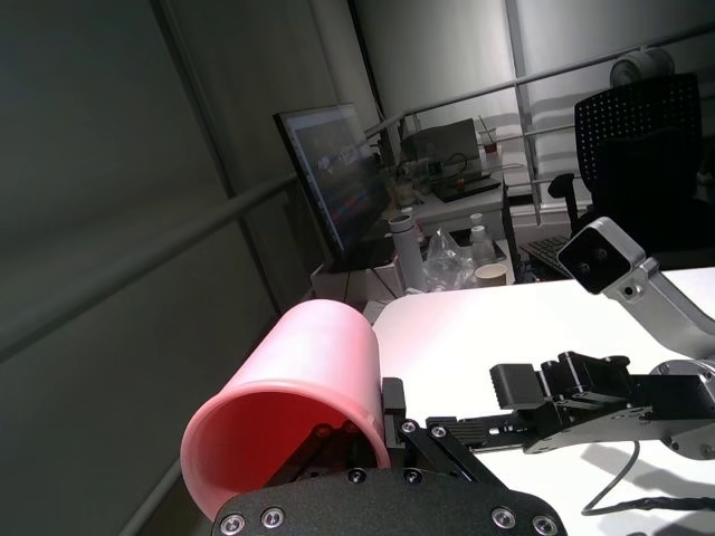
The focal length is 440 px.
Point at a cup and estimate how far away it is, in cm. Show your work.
Location: (489, 274)
Opposite edges: (475, 276), (505, 274)
Apparent span = √((505 − 475)² + (276 − 274)²) = 30 px
Actual span ≈ 6.9 cm
Depth = focal length × actual span / apparent span = 440 × 6.9 / 30 = 101.2 cm
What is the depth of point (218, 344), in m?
1.187
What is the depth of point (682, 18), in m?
2.394
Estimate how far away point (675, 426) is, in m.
0.239
